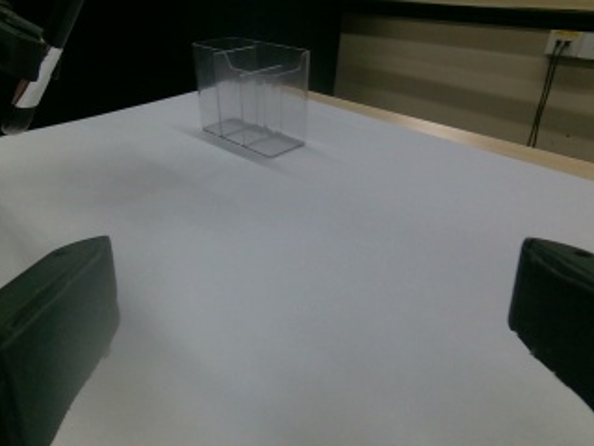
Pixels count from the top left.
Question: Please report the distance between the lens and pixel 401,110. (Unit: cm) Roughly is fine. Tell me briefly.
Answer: The distance from the camera to pixel 401,110 is 162 cm.

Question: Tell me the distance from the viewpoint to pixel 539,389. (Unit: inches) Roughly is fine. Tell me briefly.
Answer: Seen from the camera, pixel 539,389 lies at a depth of 8 in.

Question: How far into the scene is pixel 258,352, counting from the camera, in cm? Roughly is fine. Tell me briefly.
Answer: The estimated depth of pixel 258,352 from the camera is 22 cm.

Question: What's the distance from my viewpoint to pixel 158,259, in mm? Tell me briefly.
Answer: Pixel 158,259 lies at roughly 282 mm from the camera.

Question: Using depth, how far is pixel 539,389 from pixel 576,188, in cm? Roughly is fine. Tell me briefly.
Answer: The estimated distance from pixel 576,188 to pixel 539,389 is 25 cm.

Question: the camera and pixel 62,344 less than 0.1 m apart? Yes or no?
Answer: yes

